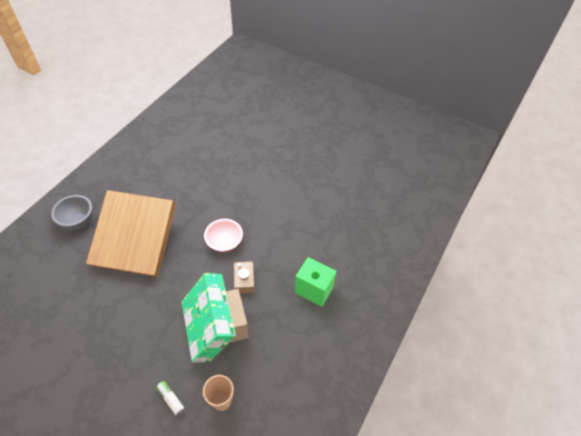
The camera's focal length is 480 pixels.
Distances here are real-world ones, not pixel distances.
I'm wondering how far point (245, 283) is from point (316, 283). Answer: Roughly 6.1 inches
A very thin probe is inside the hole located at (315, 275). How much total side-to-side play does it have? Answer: Roughly 0.8 inches
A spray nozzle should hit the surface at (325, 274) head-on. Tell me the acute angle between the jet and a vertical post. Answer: Roughly 1°
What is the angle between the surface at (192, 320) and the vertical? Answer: Roughly 33°
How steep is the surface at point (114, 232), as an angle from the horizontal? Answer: Roughly 21°
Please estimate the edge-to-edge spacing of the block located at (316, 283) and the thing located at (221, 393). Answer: Roughly 9.5 inches
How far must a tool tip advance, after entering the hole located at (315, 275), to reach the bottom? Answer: Roughly 0.9 inches
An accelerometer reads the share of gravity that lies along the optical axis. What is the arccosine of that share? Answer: Roughly 36°
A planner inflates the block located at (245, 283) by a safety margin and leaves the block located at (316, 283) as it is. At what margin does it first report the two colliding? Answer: Roughly 3.5 inches
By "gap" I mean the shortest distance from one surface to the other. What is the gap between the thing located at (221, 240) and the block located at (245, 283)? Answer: Roughly 1.4 inches
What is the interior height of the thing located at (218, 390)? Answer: Roughly 2.7 inches
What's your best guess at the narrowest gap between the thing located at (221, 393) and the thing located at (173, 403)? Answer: Roughly 2.0 inches
